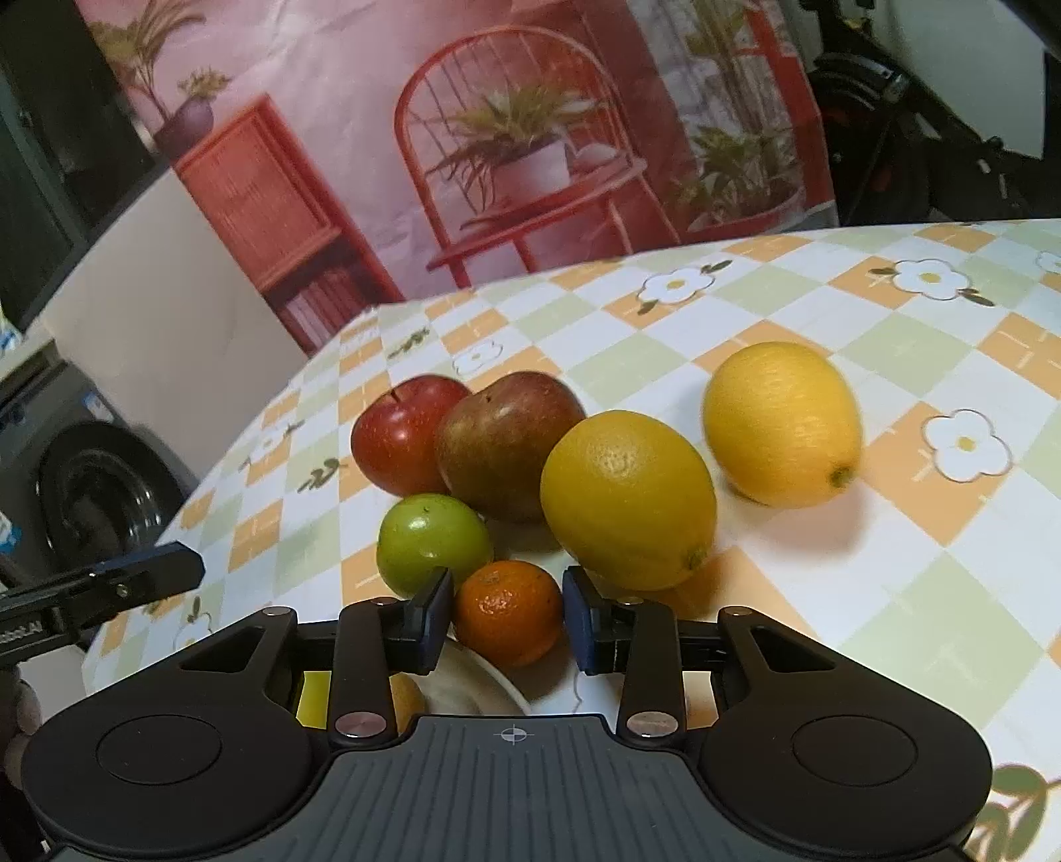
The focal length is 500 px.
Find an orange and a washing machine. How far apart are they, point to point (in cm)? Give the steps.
Orange: at (506, 609), depth ≈ 13.3 cm
Washing machine: at (86, 492), depth ≈ 94.2 cm
Offset across the image ≈ 110.0 cm
Depth offset = 94.2 - 13.3 = 80.9 cm
Straight-line distance = √(offset across the image² + depth offset²) = √(110.0² + 80.9²) = 136.5 cm
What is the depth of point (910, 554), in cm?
12.4
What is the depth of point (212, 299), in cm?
99.9
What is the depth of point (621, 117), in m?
0.736
